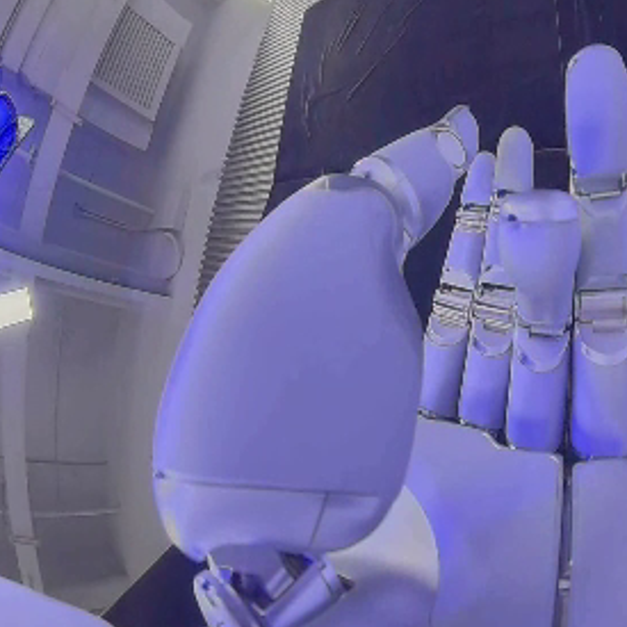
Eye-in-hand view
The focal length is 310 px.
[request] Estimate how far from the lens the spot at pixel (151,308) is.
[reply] 1.69 m.
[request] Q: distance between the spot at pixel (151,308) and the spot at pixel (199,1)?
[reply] Somewhere around 1.68 m.
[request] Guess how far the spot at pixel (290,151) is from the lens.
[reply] That's 1.08 m.
